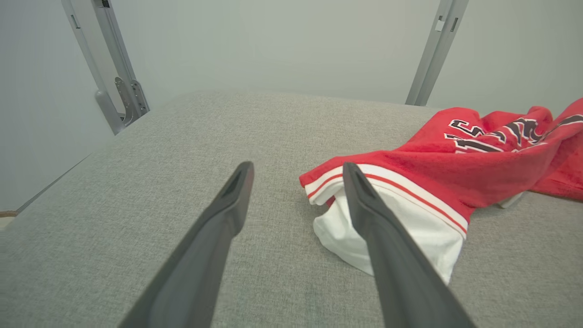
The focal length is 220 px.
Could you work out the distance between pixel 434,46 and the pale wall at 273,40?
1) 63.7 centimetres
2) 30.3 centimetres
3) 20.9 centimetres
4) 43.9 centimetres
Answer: 4
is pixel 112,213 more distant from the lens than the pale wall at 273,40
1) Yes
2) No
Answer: 2
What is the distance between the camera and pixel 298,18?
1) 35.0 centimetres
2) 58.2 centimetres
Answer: 2
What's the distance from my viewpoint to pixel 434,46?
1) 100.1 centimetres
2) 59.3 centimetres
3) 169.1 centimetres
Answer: 2
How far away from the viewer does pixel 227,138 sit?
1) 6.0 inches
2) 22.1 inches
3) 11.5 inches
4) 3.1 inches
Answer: 3
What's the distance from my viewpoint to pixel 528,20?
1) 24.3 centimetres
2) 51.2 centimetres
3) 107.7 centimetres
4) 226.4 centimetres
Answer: 2
